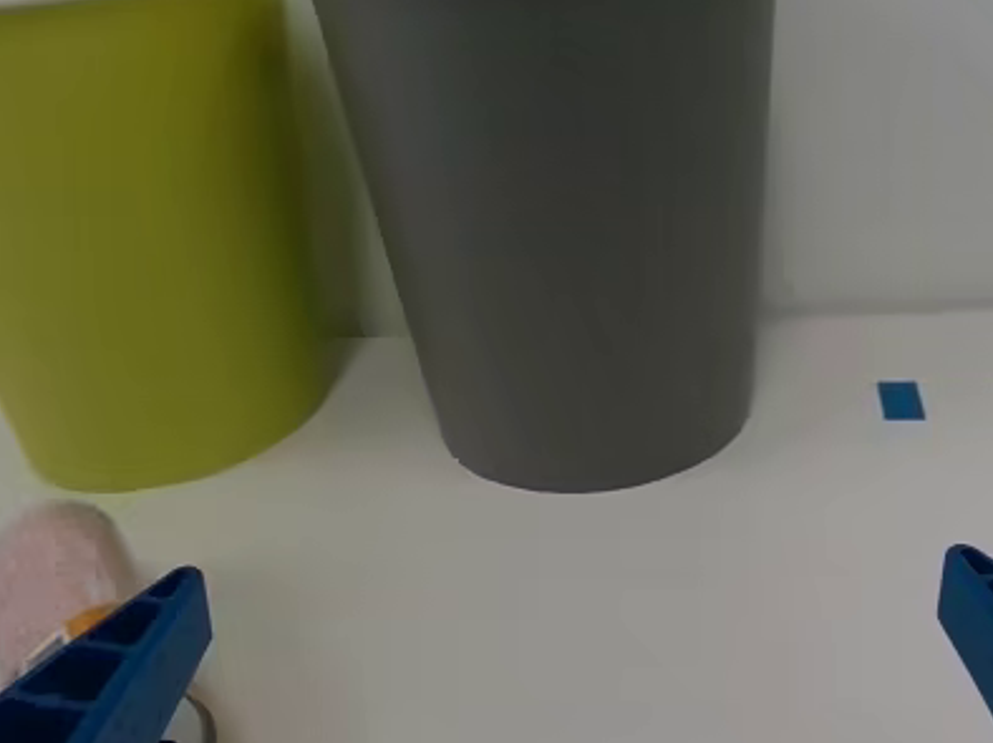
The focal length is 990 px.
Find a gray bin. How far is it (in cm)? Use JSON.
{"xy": [568, 192], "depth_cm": 36.8}
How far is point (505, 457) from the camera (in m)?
0.436
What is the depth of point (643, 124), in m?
0.361
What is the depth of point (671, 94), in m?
0.359
